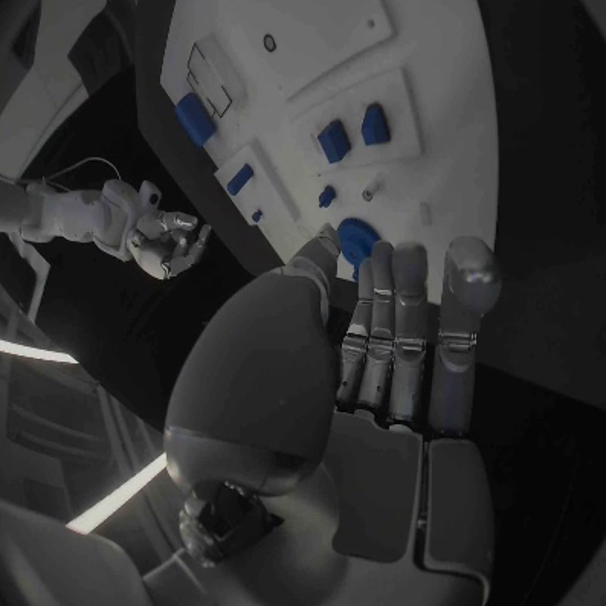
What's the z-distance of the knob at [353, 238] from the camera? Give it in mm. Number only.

205

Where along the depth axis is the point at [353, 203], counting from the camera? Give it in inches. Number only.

7.5

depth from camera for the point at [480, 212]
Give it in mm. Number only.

112

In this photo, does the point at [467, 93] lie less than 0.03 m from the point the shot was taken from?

no

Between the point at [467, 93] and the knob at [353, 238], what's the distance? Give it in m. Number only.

0.148

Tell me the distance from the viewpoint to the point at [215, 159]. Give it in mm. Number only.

302

